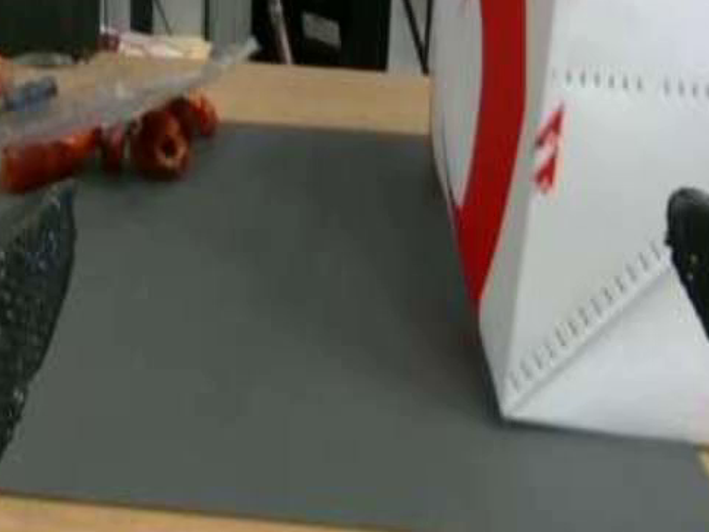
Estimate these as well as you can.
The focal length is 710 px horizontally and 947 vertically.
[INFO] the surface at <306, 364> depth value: 0.307 m
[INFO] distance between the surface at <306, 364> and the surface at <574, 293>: 0.111 m
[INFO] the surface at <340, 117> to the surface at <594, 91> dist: 0.408 m
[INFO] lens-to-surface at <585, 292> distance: 0.261 m
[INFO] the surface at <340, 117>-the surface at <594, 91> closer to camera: the surface at <594, 91>
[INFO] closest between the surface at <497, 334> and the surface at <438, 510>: the surface at <438, 510>
